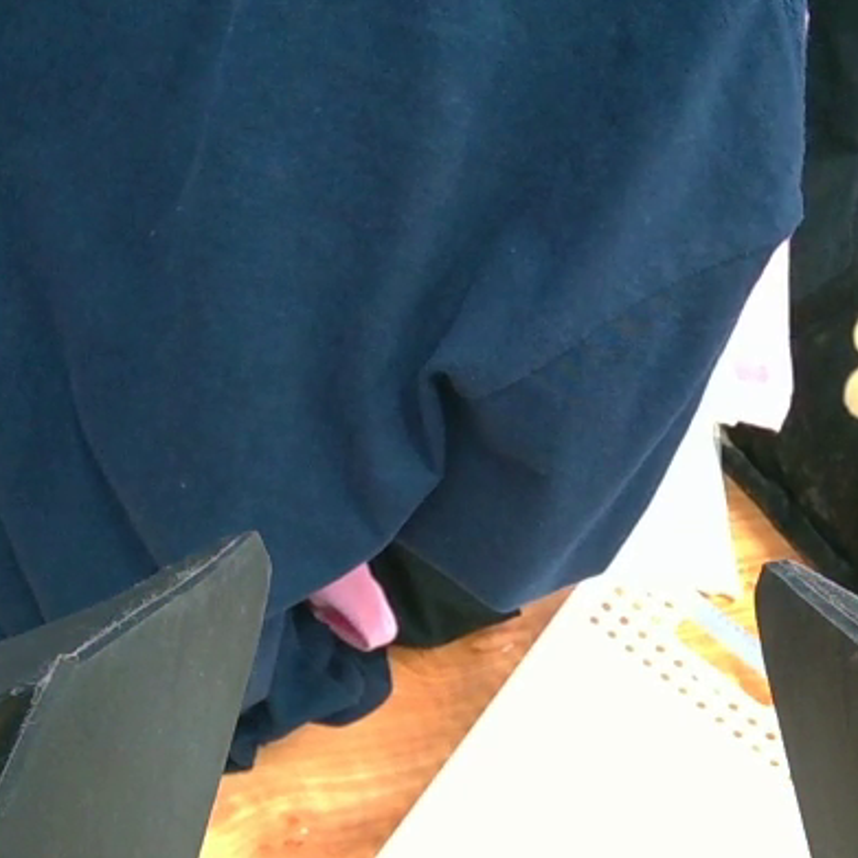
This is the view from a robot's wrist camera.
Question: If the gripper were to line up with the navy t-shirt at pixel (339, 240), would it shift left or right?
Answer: Left

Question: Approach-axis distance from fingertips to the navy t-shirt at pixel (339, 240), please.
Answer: 0.097 meters

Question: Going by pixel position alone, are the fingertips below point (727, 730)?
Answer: No

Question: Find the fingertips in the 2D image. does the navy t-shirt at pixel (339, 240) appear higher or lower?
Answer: Higher

